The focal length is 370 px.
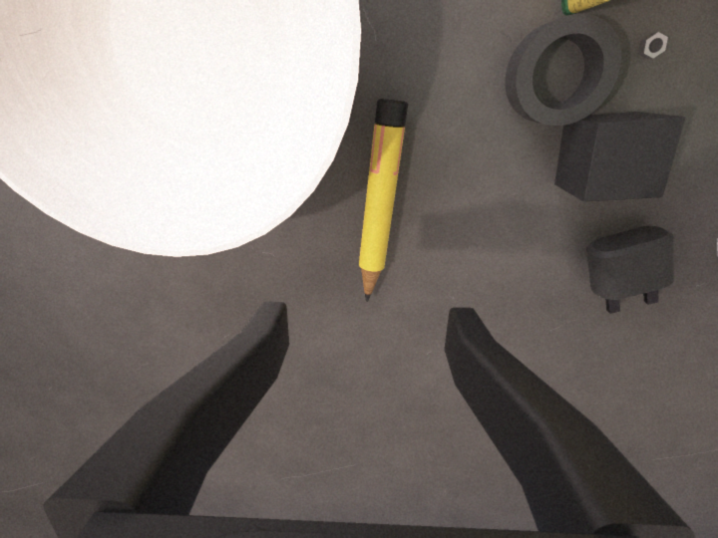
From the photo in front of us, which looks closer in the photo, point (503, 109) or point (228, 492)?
point (503, 109)

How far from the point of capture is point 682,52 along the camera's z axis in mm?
184

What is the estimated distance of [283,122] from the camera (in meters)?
0.198

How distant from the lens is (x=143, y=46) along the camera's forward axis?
0.641ft

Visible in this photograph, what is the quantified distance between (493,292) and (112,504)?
0.231 meters

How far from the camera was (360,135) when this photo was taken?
21.2 centimetres

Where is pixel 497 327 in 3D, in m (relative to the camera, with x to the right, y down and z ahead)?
(0.098, 0.042, 0.263)

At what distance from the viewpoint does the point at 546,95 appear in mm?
197

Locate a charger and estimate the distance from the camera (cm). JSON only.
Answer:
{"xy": [631, 265], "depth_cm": 21.1}

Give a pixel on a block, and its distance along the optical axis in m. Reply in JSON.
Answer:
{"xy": [618, 155], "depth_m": 0.173}

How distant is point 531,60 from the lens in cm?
17.4

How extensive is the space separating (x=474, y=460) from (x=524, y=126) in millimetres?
278

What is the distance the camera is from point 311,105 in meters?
0.183

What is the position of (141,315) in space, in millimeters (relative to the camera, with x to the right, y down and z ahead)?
(-165, 35, 280)

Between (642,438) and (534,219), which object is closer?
(534,219)

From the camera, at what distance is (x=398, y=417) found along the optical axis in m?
0.310

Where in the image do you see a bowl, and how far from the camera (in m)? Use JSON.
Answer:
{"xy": [174, 114], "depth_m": 0.210}

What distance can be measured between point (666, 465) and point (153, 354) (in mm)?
438

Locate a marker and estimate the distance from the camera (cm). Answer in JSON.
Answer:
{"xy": [381, 188], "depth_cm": 20.8}

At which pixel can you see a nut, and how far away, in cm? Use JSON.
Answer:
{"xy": [658, 48], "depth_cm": 18.2}

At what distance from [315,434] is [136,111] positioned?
277mm
